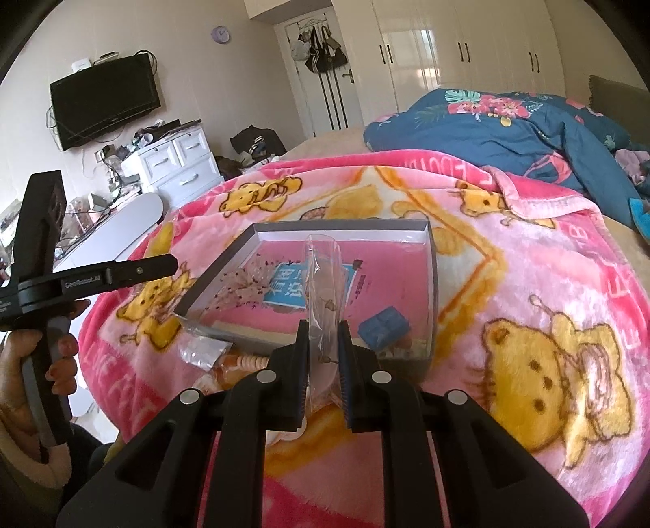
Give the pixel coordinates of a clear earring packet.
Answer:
(322, 284)

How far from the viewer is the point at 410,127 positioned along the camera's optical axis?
0.575 m

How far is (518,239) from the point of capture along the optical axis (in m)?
0.296

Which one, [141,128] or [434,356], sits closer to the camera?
[434,356]

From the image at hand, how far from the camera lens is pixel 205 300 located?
33.5 cm

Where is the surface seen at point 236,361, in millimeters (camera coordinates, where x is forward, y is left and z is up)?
(239, 92, -100)

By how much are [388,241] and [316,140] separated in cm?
115.8

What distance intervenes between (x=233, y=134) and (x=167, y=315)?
2.266 m

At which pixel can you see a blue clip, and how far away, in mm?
(382, 325), 226 mm

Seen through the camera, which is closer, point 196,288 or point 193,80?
point 196,288

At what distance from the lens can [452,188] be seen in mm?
450

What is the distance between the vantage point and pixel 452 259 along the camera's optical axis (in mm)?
315

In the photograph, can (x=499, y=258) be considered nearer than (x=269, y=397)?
No

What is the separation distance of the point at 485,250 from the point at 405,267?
0.421ft

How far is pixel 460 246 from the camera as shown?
1.082 ft

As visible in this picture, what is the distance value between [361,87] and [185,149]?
1.900m

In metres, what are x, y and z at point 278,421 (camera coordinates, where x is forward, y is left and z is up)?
(0.061, 0.013, -0.044)

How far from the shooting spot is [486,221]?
35.2cm

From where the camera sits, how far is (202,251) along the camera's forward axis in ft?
1.557
